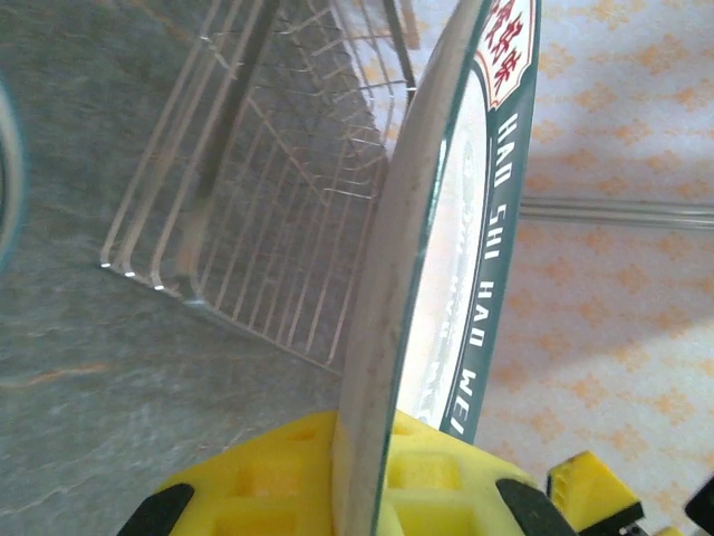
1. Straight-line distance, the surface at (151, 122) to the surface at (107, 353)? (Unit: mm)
178 mm
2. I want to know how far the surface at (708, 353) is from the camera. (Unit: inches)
28.0 in
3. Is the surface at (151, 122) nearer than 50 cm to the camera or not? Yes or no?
Yes
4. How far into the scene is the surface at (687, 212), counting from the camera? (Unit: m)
0.776 m
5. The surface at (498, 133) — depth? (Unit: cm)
15.9 cm
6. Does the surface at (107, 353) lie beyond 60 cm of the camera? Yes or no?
No
